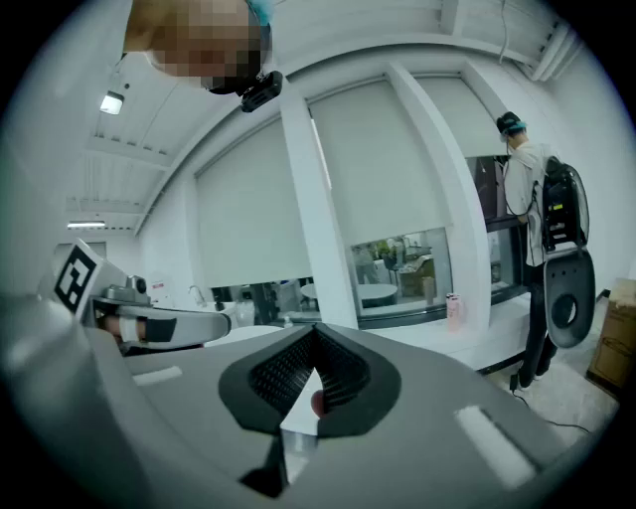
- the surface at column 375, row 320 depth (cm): 117.0
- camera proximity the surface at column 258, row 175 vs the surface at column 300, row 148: surface at column 300, row 148
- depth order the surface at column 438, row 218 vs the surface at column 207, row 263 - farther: surface at column 207, row 263
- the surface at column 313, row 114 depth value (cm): 106.5
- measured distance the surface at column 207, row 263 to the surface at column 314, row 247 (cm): 156.3
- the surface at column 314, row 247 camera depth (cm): 96.3
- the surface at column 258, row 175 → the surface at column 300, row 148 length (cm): 54.4
